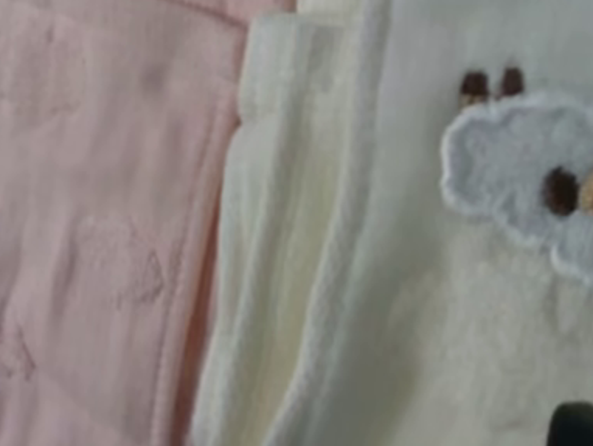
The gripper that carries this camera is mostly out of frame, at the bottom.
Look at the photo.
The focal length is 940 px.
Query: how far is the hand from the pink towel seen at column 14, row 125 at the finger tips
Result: about 19.0 centimetres
